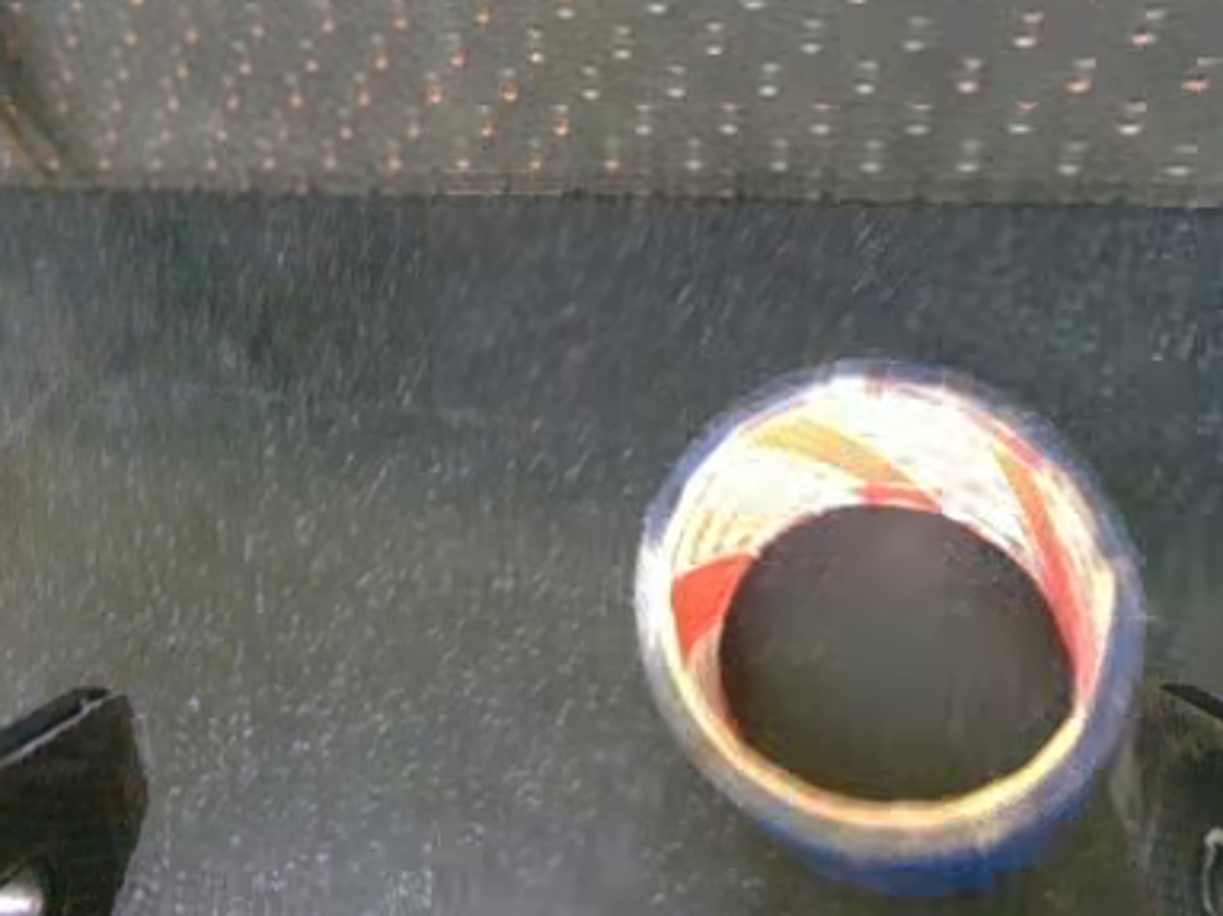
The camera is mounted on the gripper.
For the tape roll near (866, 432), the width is 94 millimetres.
